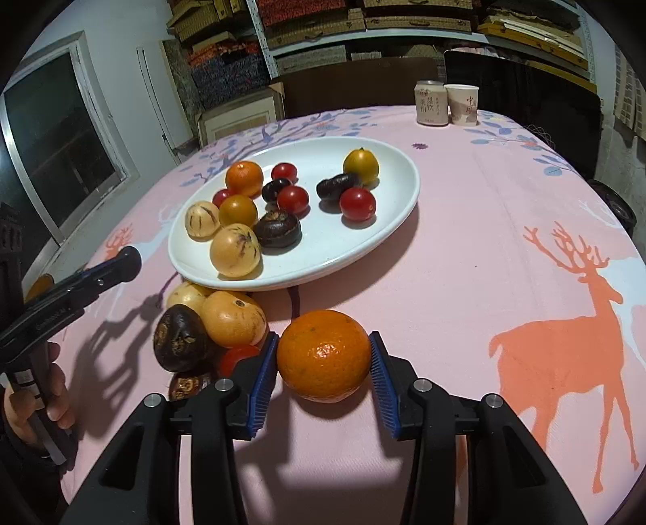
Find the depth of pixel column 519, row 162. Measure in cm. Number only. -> 24.6
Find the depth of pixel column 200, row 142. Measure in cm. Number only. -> 135.8
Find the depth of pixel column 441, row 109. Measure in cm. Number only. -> 35.4
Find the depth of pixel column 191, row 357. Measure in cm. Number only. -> 12.0
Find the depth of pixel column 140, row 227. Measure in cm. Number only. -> 33.7
